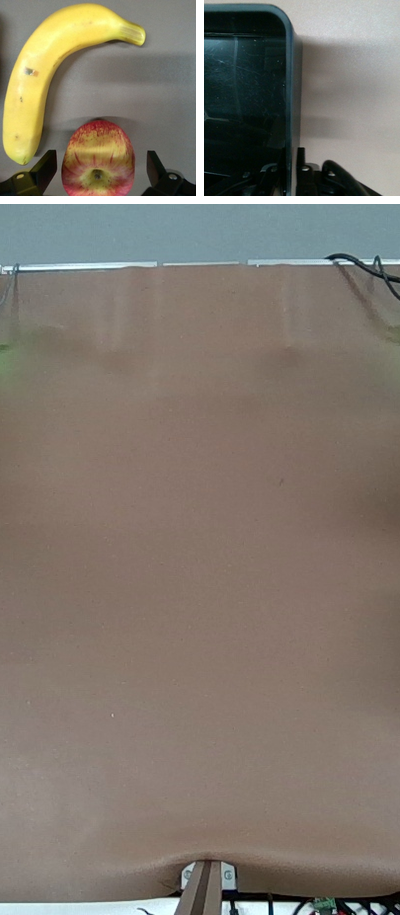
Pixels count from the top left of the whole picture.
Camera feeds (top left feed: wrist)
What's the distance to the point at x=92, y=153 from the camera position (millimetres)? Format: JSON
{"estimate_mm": 127}
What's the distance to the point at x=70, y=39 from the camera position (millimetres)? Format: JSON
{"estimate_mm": 142}
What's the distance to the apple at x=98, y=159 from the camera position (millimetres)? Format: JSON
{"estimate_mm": 126}
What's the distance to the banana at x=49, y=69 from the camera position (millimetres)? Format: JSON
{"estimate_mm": 149}
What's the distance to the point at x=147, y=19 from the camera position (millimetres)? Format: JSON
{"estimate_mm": 165}
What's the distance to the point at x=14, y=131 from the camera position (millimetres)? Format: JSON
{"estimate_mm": 157}
